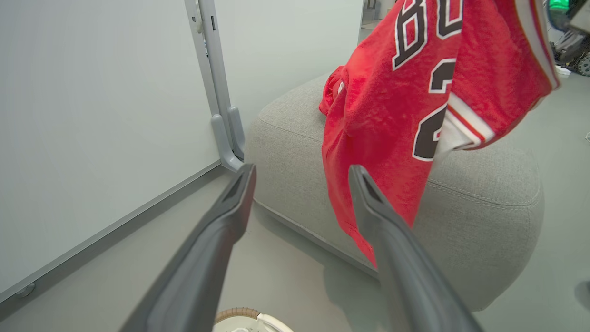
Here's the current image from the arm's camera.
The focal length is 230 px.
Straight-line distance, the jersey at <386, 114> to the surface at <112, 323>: 65 cm.
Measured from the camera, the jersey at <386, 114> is 21 cm away.
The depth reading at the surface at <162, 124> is 59 cm.
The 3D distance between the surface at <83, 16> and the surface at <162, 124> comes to 26 cm.
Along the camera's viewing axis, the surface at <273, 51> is 81 cm out.
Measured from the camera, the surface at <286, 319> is 48 cm away.
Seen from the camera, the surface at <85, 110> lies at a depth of 45 cm.
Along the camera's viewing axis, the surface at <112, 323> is 46 cm out.
